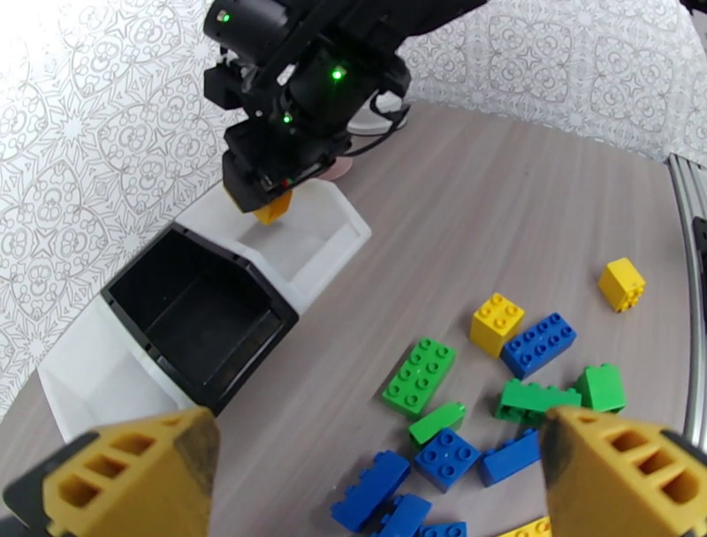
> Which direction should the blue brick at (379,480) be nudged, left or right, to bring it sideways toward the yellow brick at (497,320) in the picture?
right
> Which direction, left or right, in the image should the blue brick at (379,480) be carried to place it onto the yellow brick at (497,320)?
right
